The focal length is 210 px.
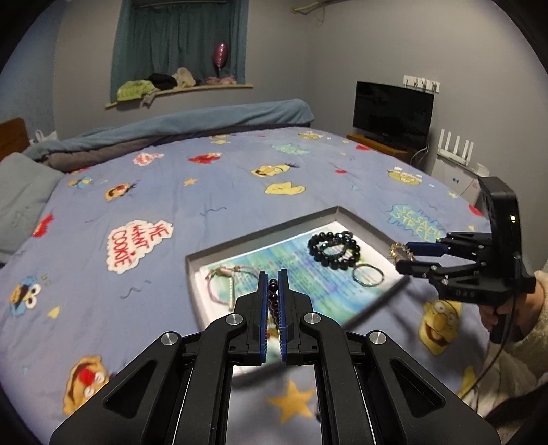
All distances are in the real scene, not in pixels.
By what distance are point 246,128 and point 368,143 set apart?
0.934 meters

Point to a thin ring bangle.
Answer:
[368,274]

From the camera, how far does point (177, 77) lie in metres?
1.765

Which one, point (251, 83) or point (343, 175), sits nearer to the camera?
point (343, 175)

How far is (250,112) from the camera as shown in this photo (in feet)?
3.661

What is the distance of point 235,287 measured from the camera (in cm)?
28.2

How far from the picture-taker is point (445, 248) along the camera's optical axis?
197 mm

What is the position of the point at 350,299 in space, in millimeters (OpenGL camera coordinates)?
(103, -98, -259)

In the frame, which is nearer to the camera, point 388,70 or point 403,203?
point 403,203

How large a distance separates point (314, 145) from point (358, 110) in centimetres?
106.8

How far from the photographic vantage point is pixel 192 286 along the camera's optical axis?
0.257 metres

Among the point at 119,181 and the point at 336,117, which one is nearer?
the point at 119,181

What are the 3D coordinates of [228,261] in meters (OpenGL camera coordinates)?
(-0.071, -0.054, -0.320)

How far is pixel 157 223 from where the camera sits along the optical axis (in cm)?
40.1

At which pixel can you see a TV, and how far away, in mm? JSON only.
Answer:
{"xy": [392, 111], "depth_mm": 1248}

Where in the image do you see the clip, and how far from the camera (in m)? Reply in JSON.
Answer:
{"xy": [399, 252], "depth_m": 0.231}

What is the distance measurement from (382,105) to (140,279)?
1.803 metres

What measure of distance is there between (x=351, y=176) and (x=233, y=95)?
6.658 ft

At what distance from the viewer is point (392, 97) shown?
1188mm

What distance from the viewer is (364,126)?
1.539 meters
